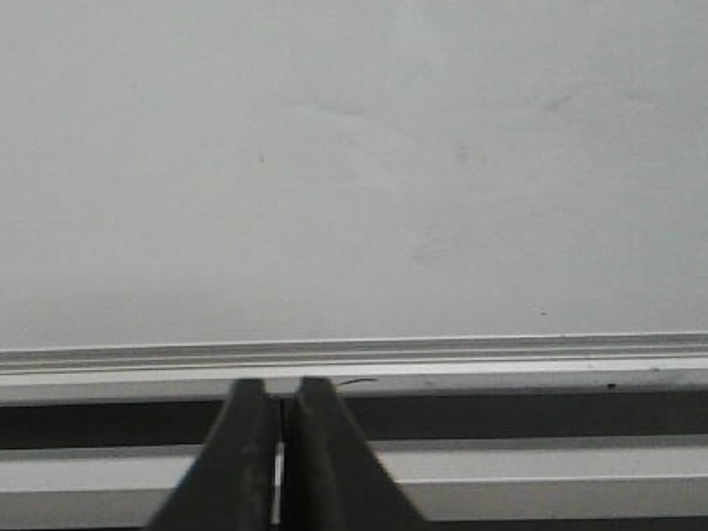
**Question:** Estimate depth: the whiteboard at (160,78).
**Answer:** The whiteboard at (160,78) sits about 210 millimetres away.

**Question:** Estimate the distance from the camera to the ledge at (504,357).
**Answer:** It's roughly 261 millimetres from the lens.

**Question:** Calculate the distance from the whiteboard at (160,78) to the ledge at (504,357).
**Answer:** About 130 millimetres.

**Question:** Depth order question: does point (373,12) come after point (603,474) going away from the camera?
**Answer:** No.

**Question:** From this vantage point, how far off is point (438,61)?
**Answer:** 209 millimetres or so.

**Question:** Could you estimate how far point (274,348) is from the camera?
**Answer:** It's roughly 257 millimetres from the lens.

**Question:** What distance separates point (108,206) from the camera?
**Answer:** The depth is 226 millimetres.

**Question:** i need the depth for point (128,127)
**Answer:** It's 216 millimetres away.

